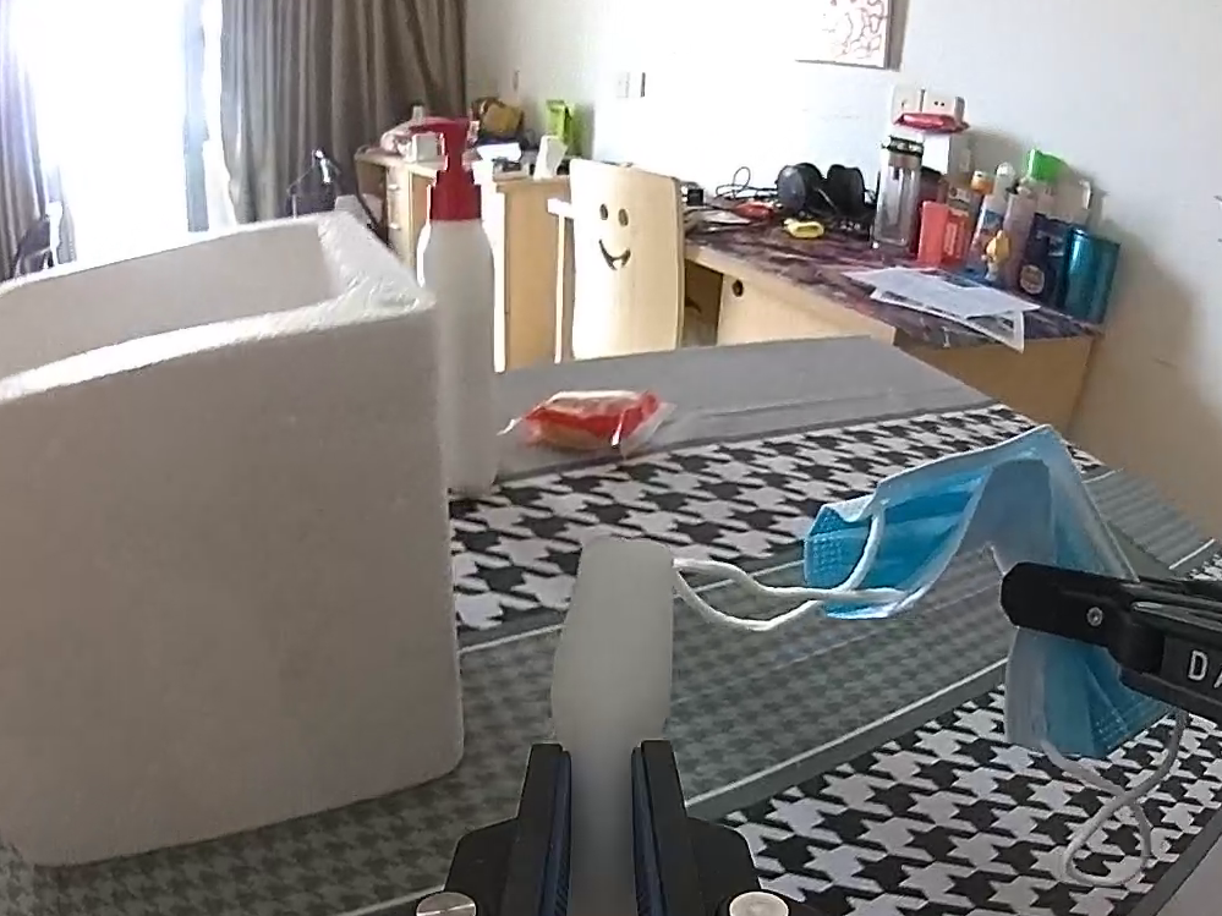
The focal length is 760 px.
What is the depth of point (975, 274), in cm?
107.4
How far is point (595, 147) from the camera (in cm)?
227.8
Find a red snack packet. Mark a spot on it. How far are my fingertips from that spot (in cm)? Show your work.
Where the fingertips would meet: pixel (596, 768), depth ≈ 13.1 cm
Red snack packet: pixel (581, 423), depth ≈ 44.5 cm
Forward = object depth − fingertip depth = 44.5 − 13.1 = 31.4 cm
Right of the fingertips ≈ -0.9 cm
Down from the fingertips ≈ -12.4 cm
Distance = √(forward² + right² + down²) = √(31.4² + (-0.9)² + (-12.4)²) = 33.8 cm
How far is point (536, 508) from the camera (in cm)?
40.1
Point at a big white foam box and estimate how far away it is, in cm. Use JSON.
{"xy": [140, 517], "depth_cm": 15.2}
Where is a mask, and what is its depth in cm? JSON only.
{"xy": [873, 555], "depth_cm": 18.2}
